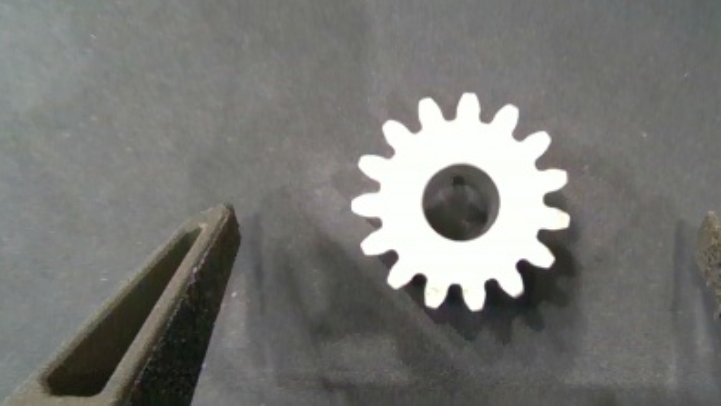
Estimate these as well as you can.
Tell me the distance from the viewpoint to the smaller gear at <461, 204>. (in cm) 13.8 cm, roughly.
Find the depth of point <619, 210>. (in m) Point <619, 210> sits about 0.135 m away.
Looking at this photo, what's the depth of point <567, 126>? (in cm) Around 13.8 cm.
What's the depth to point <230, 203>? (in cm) It's roughly 14.4 cm from the lens.
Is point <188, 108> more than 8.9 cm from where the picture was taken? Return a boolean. True
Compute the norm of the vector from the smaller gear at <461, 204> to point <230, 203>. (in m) roughly 0.055 m
